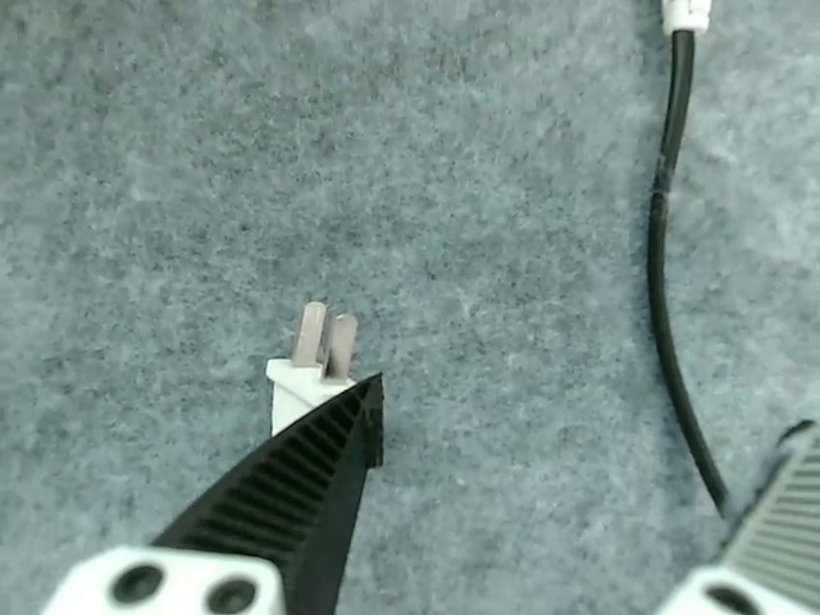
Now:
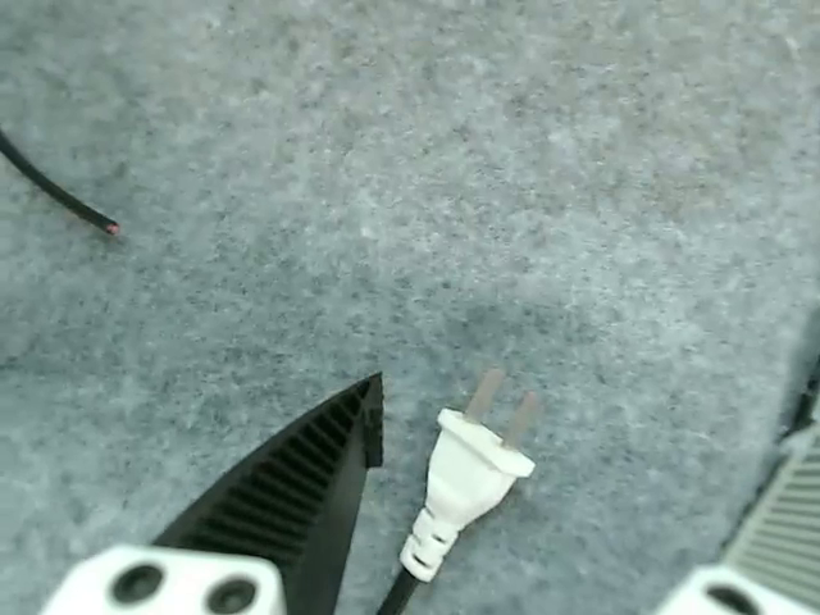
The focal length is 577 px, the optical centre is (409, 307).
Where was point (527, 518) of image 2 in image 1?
[393, 442]
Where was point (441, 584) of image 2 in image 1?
hidden
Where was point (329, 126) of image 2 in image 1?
[79, 96]
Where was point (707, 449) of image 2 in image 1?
[563, 315]
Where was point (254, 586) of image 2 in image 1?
on the gripper
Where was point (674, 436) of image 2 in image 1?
[524, 312]
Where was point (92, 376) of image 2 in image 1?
out of view
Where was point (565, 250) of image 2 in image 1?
[358, 150]
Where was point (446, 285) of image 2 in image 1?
[245, 226]
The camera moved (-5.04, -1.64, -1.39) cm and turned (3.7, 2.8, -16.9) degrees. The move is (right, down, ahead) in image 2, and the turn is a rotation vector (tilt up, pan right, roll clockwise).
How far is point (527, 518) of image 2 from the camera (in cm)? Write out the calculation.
In image 1: (393, 442)
Lens distortion: small
With the camera's turn undone = (393, 442) rotated by (-3.7, -2.8, 16.9) degrees = (320, 467)
Parallax in x = 320 - 527 = -207 px
Pixels from centre = 320 - 409 = -89 px
Depth = (focal length * move right - pixels from centre * move ahead) / parallax = (577 * (-5.04) - (-89) * (-1.39)) / (-207) = (-2908.08 - 123.71) / (-207) = -3031.79 / (-207) = 14.6 cm
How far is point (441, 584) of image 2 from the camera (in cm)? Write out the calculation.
In image 1: hidden, so can't triangulate
Depth ≈ 14.6 cm
